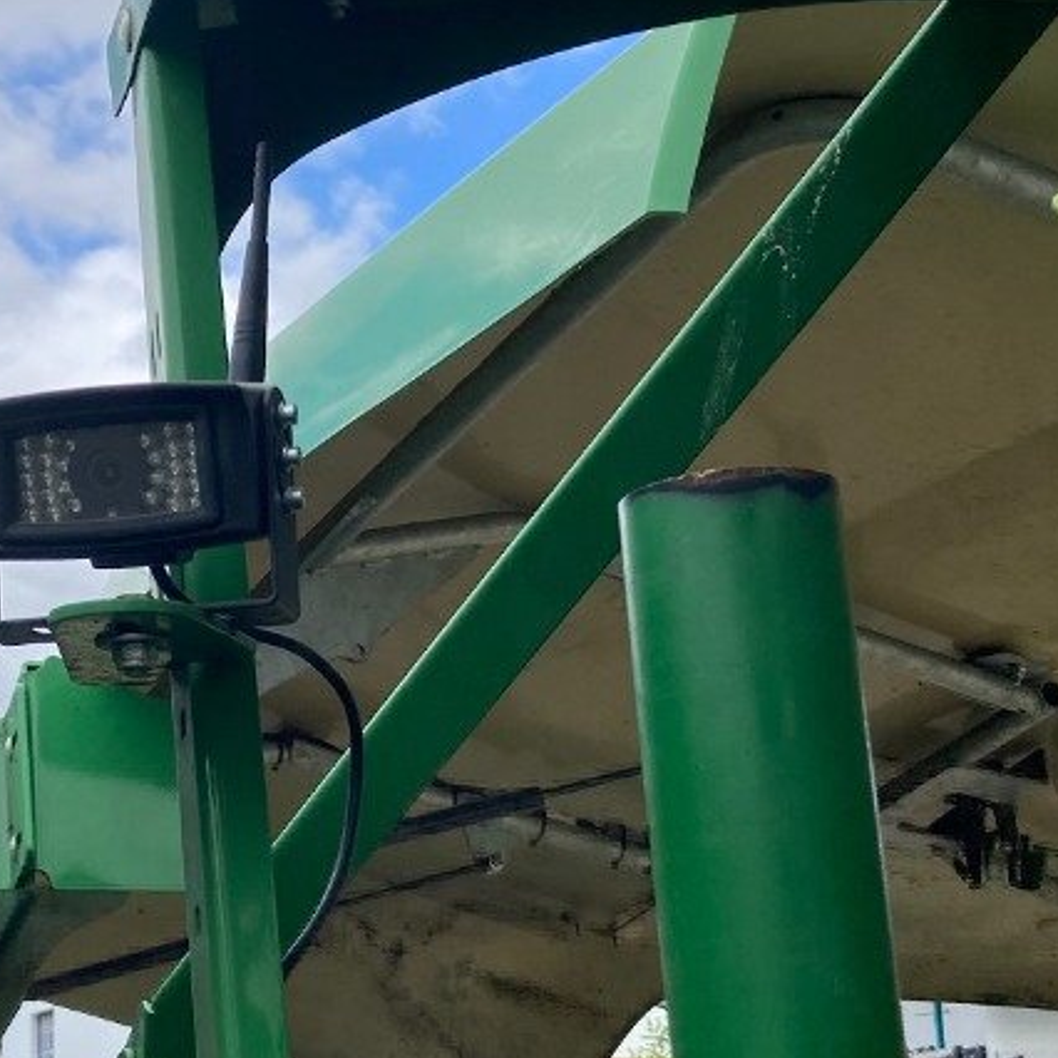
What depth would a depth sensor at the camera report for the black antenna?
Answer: 1.40 m.
